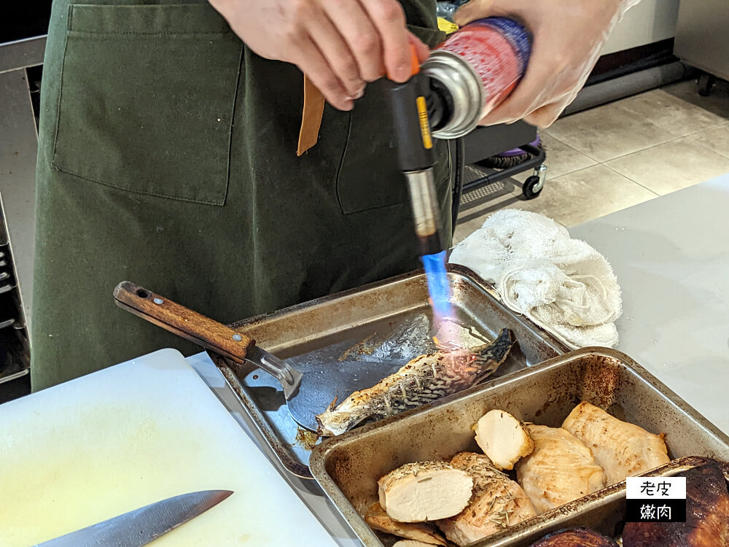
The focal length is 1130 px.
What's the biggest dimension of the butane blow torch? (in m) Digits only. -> 0.153
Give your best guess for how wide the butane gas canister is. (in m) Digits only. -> 0.063
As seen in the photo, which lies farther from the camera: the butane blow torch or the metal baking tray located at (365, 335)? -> metal baking tray
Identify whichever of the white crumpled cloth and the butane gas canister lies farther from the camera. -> white crumpled cloth
